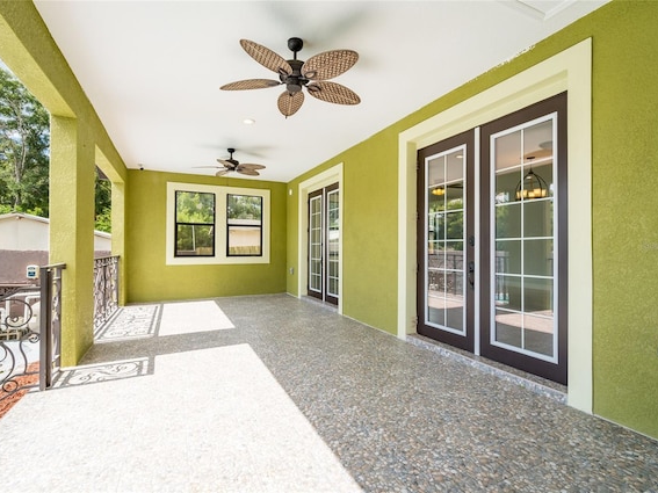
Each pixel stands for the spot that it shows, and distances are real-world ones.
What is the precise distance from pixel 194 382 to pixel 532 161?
337 centimetres

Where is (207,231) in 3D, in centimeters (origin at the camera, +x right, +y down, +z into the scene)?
(-270, -33, 678)

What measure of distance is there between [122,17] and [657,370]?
4050mm

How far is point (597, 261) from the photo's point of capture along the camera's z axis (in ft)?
7.12

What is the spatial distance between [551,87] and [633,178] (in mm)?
999

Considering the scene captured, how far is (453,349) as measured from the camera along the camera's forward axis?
3.32 m

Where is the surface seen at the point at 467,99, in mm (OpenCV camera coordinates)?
(1312, -1411, 3087)

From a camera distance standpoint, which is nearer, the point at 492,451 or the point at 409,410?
the point at 492,451

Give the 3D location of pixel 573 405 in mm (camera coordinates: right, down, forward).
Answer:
(1695, 1106, 2284)

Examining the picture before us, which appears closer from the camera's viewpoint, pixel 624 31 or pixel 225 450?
pixel 225 450

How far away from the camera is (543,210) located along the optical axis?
266cm

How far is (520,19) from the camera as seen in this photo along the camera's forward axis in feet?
7.38

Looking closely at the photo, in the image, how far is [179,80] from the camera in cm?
294

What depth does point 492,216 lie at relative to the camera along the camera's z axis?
3010 millimetres

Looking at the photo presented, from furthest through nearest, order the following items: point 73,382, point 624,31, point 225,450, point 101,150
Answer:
point 101,150 → point 73,382 → point 624,31 → point 225,450

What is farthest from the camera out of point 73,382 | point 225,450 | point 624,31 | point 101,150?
point 101,150

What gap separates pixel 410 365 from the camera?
304 centimetres

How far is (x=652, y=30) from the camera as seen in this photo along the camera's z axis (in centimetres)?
194

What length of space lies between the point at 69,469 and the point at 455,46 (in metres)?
3.67

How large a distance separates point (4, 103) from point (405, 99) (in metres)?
15.7

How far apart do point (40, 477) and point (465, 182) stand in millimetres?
3754

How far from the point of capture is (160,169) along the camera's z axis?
6291 millimetres

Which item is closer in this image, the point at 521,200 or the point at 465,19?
the point at 465,19
